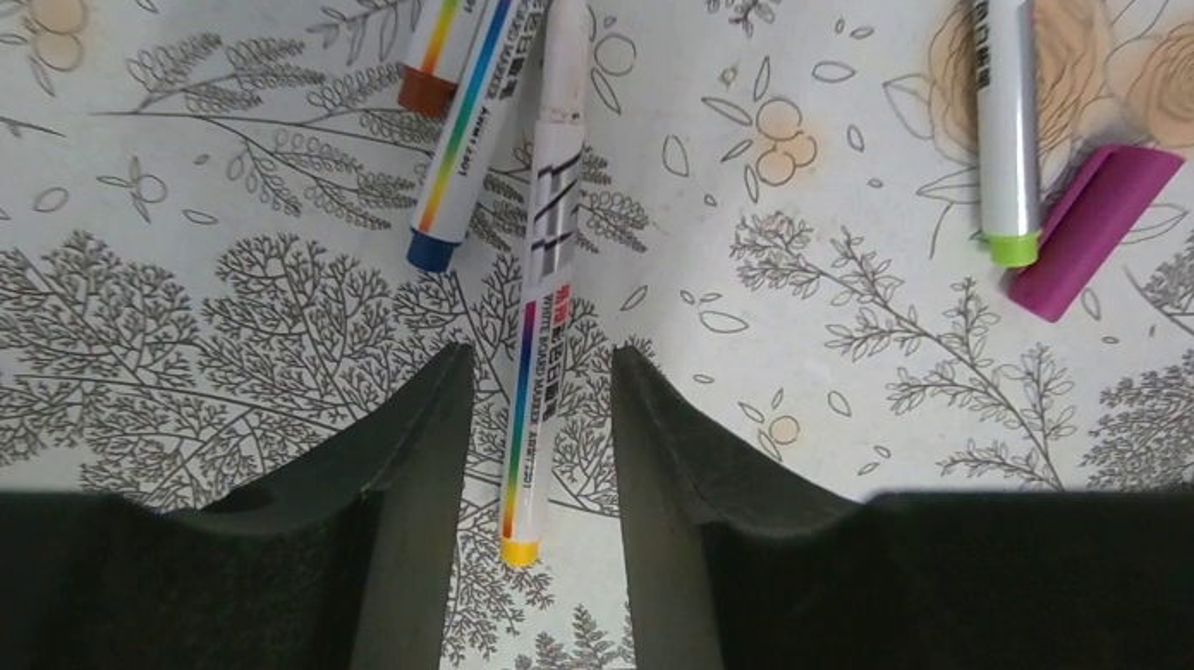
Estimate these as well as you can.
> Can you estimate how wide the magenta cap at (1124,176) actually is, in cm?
1.5 cm
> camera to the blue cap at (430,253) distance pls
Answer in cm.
14.7 cm
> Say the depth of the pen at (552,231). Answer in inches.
6.0 in
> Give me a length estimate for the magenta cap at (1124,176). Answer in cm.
4.0 cm
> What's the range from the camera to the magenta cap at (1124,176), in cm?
15.4 cm
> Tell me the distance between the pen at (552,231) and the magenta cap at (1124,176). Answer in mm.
121 mm
